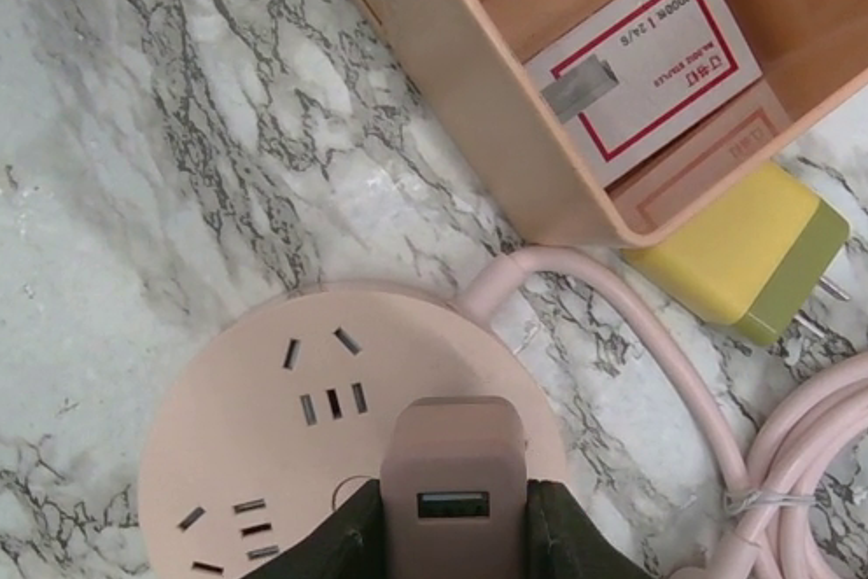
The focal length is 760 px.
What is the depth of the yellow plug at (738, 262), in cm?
19.2
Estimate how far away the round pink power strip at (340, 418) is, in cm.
18.5
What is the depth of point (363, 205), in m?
0.205
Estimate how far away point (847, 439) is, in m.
0.226
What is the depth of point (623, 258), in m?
0.218
